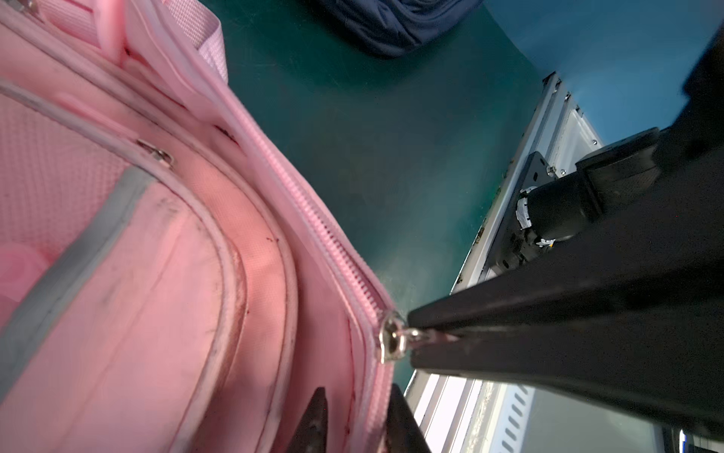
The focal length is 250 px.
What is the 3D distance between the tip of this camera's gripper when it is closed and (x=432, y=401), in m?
0.152

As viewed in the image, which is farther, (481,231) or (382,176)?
(481,231)

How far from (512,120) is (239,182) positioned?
37.0 centimetres

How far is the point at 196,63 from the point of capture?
10.7cm

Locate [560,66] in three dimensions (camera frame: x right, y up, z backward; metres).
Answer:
(0.319, 0.256, -0.400)

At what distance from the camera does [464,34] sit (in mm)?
329

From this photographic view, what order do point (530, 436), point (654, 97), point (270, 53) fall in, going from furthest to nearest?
point (654, 97), point (530, 436), point (270, 53)

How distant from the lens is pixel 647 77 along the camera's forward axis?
0.365m

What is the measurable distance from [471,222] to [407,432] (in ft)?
0.795

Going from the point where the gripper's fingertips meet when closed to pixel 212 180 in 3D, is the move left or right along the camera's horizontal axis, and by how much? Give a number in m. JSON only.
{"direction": "left", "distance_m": 0.077}

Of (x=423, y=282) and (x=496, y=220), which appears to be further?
(x=496, y=220)

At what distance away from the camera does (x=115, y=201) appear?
0.114 metres

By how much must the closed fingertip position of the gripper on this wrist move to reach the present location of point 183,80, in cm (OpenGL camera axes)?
(-7.9, 11.7, -1.9)

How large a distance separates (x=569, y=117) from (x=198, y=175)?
51.8 centimetres

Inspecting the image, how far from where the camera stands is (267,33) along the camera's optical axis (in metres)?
0.203

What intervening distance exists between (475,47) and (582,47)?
0.185 m

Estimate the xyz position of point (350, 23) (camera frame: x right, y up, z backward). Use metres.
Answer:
(-0.007, 0.177, -0.223)

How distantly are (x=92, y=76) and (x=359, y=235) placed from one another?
174mm

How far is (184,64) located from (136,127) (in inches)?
1.88

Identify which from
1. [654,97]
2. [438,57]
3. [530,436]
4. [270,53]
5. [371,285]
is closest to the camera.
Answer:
[371,285]

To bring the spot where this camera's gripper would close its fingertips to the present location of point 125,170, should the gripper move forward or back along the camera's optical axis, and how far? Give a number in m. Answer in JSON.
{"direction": "forward", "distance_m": 0.026}

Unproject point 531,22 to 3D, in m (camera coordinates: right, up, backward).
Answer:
(0.260, 0.305, -0.380)

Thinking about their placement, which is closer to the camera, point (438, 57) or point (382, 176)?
point (382, 176)

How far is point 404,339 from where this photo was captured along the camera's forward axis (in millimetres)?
86

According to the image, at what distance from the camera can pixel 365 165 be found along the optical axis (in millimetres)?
225

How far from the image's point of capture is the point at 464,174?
0.284 meters

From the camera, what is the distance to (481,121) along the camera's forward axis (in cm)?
31.5
